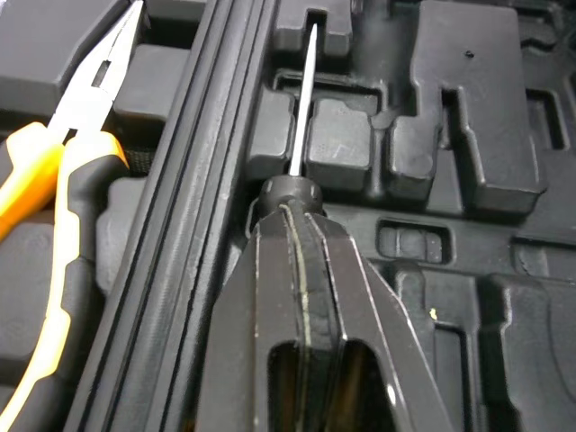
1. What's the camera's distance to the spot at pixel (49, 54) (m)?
0.126 metres, roughly.
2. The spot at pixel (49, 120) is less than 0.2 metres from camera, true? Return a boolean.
true
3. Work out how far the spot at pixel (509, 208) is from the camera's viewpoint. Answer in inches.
4.4 inches or so.
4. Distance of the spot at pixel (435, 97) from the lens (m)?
It's roughly 0.123 metres from the lens.
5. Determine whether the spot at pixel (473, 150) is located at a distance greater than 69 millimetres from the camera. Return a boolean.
true
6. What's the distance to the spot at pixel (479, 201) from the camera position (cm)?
It's about 11.2 centimetres away.
